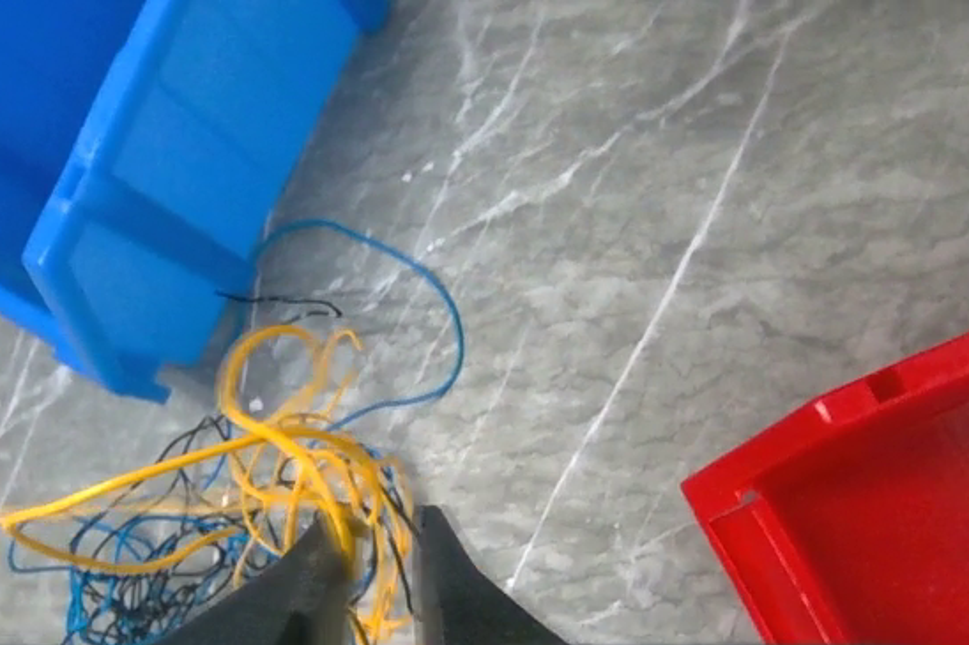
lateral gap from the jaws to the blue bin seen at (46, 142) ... Left: 180 millimetres
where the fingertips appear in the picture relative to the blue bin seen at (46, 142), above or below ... Below
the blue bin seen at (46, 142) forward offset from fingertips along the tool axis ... 274 millimetres
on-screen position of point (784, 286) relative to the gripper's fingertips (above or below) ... Above
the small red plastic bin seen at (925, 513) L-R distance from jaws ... Right: 171 millimetres
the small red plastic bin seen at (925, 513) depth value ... 245 millimetres
